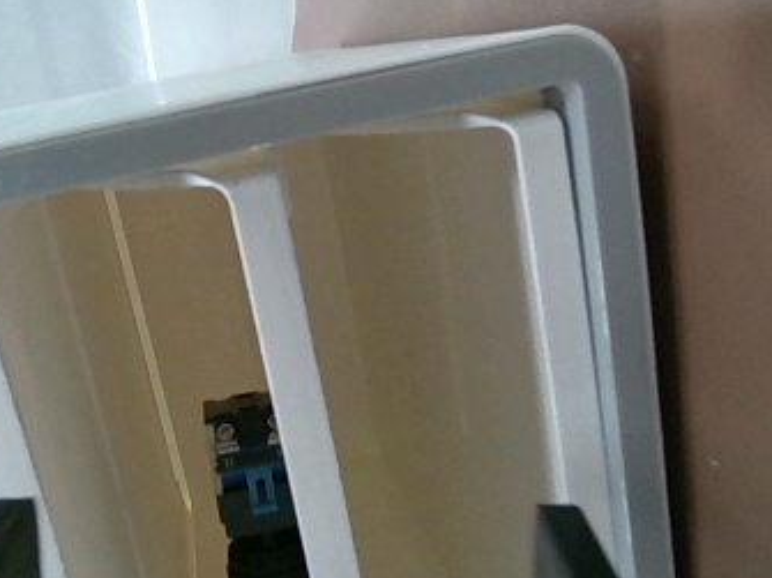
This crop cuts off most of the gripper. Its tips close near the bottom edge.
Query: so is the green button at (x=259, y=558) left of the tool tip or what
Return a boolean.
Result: true
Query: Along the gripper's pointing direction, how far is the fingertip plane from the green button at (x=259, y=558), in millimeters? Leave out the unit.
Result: 121
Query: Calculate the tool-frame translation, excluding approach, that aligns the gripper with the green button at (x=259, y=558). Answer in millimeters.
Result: left by 17 / down by 59
